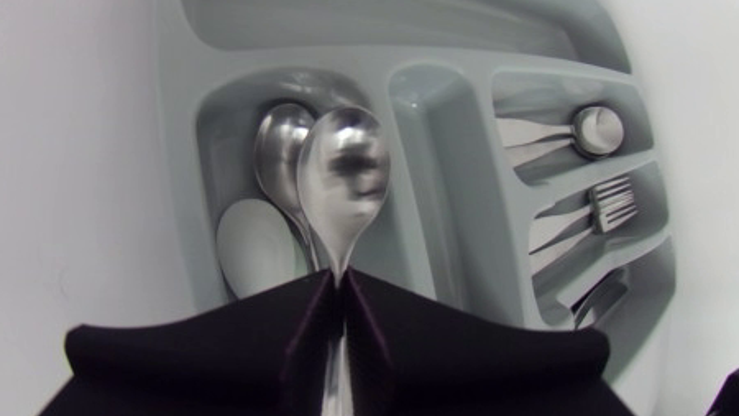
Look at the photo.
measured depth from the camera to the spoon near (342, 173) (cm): 10
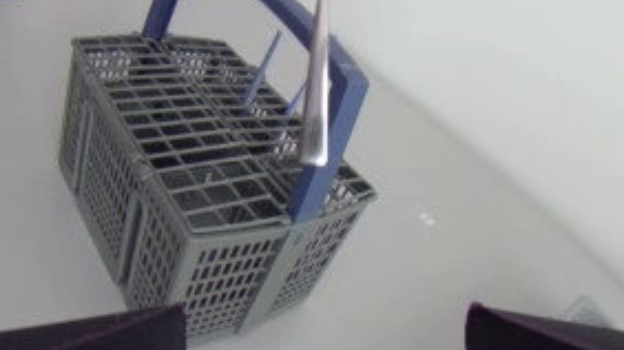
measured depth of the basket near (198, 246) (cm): 25
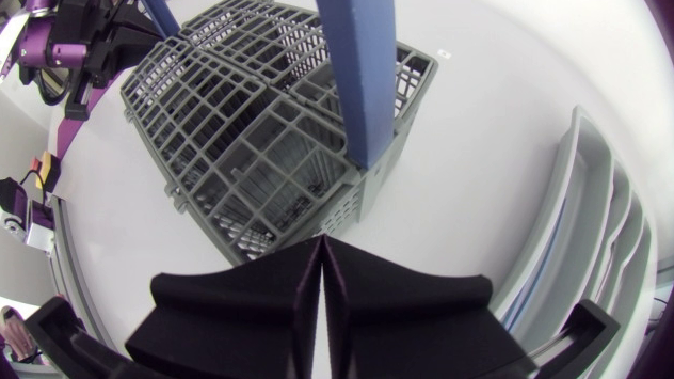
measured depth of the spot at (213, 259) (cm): 21
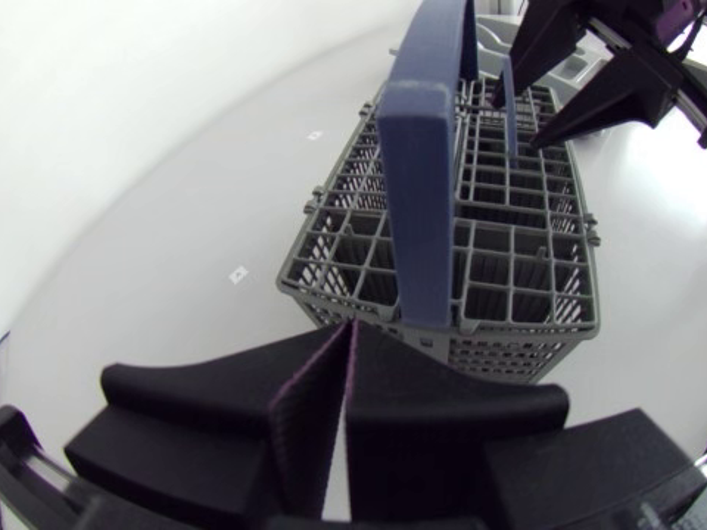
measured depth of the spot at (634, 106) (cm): 10
